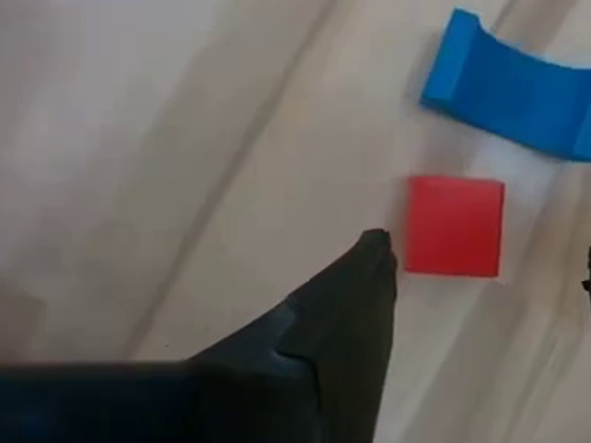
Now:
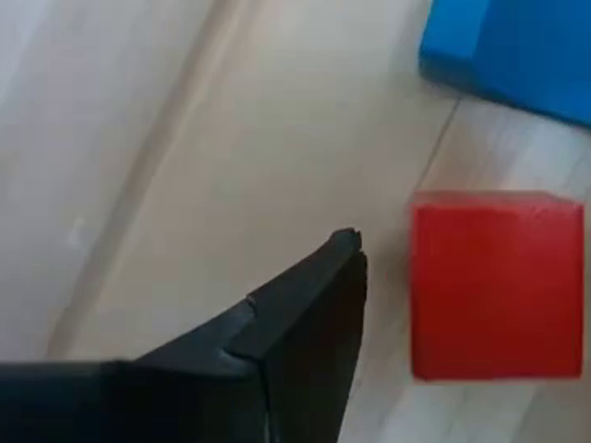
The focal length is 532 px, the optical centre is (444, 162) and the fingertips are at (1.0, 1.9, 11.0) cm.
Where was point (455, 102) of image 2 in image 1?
[441, 121]
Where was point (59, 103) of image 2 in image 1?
[196, 111]
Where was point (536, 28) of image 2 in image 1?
[489, 83]
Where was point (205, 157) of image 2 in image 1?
[285, 147]
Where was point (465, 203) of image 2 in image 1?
[442, 181]
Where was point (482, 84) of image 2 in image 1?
[456, 113]
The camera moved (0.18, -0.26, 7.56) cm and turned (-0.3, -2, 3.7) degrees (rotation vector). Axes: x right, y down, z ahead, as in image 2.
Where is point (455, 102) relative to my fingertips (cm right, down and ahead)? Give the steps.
Match in image 1: (441, 121)
Lens distortion: small
With the camera's turn undone = (441, 121) rotated by (0.3, 2, -3.7) degrees = (457, 118)
Disparity in y = 118 - 102 = 16 px
Pixels from centre = 118 - 162 = -44 px
Depth = (focal length * move down - pixels from centre * move ahead) / disparity = (532 * (-0.26) - (-44) * 7.56) / 16 = (-138.32 - (-332.64)) / 16 = 194.32 / 16 = 12.1 cm
Right of the camera = (x - centre x) * depth / focal length = (455 - 444) * 12.1 / 532 = 0.3 cm
Down from the camera = (y - centre y) * depth / focal length = (102 - 162) * 12.1 / 532 = -1.4 cm
Offset = (right, down, depth) - fingertips = (0.3, -1.4, 12.1) - (1.0, 1.9, 11.0) = (-0.7, -3.3, 1.1) cm
Between the fingers? no
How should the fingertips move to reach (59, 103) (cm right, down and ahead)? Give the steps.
Match in image 1: (196, 111)
Lens distortion: small
With the camera's turn undone = (196, 111) rotated by (0.3, 2, -3.7) degrees = (215, 124)
Disparity in x = 215 - 59 = 156 px
Pixels from centre = 215 - 444 = -229 px
Depth = (focal length * move right - pixels from centre * move ahead) / disparity = (532 * 0.18 - (-229) * 7.56) / 156 = (95.76 - (-1731.24)) / 156 = 1827 / 156 = 11.7 cm
Right of the camera = (x - centre x) * depth / focal length = (59 - 444) * 11.7 / 532 = -8.5 cm
Down from the camera = (y - centre y) * depth / focal length = (103 - 162) * 11.7 / 532 = -1.3 cm
Offset = (right, down, depth) - fingertips = (-8.5, -1.3, 11.7) - (1.0, 1.9, 11.0) = (-9.5, -3.2, 0.7) cm
Between the fingers? no
